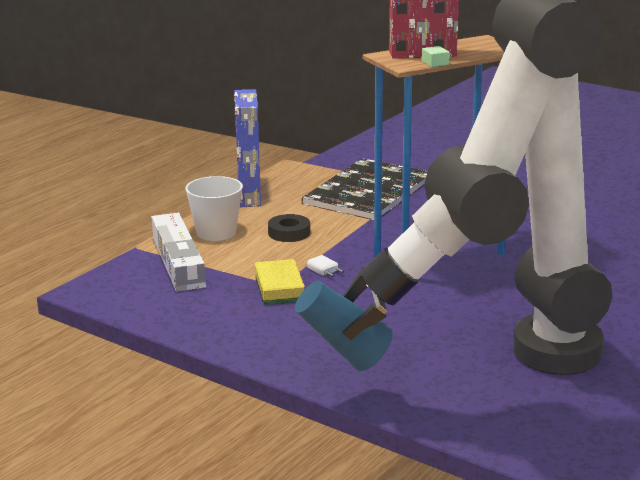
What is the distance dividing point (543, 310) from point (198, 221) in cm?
62.5

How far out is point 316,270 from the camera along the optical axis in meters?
1.811

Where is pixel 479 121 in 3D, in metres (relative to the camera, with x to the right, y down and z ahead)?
(0.182, -0.135, 1.388)

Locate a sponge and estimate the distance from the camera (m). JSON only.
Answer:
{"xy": [278, 281], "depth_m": 1.738}

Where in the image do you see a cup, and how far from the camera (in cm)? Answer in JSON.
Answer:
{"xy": [215, 206], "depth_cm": 188.9}

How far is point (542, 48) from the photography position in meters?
1.348

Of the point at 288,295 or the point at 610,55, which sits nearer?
the point at 288,295

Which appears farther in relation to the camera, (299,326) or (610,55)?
(610,55)

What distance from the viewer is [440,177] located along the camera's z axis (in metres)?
1.399

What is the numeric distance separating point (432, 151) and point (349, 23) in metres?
2.368

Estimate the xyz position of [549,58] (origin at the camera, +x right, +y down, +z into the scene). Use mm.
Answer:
(256, -203, 1356)

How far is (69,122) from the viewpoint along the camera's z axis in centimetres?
523.2

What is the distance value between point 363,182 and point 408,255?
711mm

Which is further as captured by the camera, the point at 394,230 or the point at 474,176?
the point at 394,230

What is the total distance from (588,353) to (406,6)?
53.6 cm

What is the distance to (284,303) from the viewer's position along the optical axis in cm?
173.0

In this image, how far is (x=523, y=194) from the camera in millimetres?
1371

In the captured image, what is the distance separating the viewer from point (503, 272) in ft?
5.943

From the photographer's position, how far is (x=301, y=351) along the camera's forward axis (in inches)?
63.24
